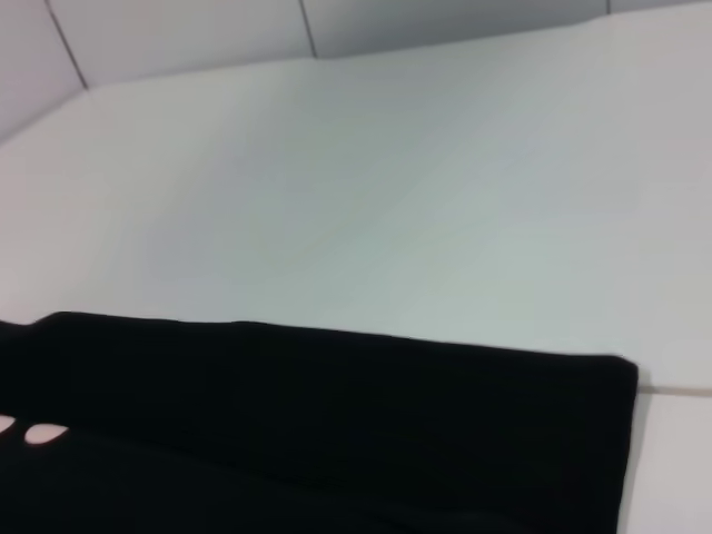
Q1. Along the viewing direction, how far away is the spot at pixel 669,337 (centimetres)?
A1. 35.7 centimetres.

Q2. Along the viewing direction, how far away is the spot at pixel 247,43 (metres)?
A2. 0.955 metres.

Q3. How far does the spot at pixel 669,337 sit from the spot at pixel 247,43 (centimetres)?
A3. 76.6 centimetres.

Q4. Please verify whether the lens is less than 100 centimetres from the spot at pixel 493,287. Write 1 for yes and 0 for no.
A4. 1

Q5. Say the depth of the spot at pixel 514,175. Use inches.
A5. 21.3 inches.

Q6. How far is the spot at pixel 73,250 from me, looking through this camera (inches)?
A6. 24.0 inches.

